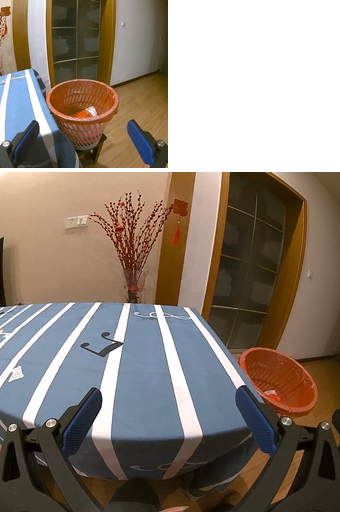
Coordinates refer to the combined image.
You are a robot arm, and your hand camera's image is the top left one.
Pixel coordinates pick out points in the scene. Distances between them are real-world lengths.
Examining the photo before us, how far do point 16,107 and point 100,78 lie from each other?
174.5cm

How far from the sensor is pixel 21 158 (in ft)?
0.20

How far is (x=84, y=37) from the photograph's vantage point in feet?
5.19

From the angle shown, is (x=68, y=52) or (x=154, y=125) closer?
(x=154, y=125)

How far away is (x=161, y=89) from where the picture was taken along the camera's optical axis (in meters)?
2.05

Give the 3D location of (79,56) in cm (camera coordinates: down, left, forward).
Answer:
(-43.6, 8.0, 167.4)

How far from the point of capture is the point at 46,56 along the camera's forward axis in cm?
111.4

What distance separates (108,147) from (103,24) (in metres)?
1.74

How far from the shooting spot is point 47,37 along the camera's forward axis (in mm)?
1020

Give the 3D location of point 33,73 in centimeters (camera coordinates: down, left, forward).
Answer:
(-6.6, 30.2, 59.2)

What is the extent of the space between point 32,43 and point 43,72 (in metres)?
0.37

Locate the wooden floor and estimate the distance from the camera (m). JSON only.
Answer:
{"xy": [145, 103], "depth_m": 1.574}

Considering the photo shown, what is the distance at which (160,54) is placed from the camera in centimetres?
283.8

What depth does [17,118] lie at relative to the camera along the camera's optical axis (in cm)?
26.3

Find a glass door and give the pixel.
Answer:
[75,36]

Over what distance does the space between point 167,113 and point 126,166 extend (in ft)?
3.97

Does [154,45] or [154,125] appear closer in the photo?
[154,125]

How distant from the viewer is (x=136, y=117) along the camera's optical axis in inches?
50.91

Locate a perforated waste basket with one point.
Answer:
(82, 107)

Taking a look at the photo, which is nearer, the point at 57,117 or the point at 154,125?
the point at 57,117
